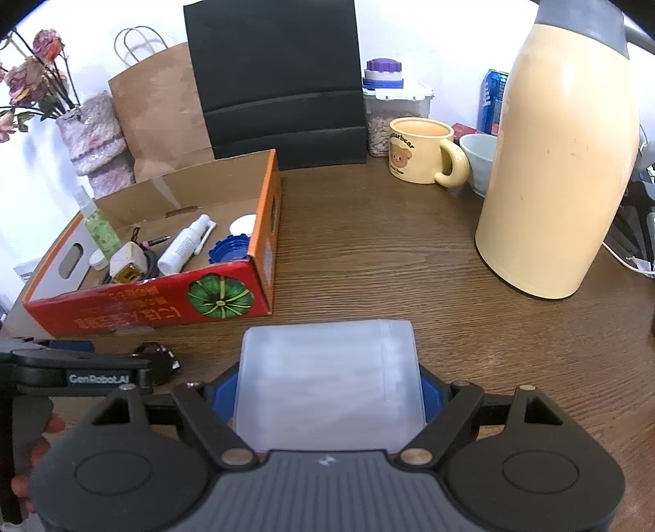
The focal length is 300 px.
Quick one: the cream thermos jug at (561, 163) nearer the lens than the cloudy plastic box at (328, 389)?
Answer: No.
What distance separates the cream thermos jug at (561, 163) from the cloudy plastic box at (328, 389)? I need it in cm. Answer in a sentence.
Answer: Going straight from the cream thermos jug at (561, 163) to the cloudy plastic box at (328, 389) covers 22.9 centimetres.
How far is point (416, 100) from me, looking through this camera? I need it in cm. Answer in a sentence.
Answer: Point (416, 100) lies at roughly 37.9 centimetres from the camera.
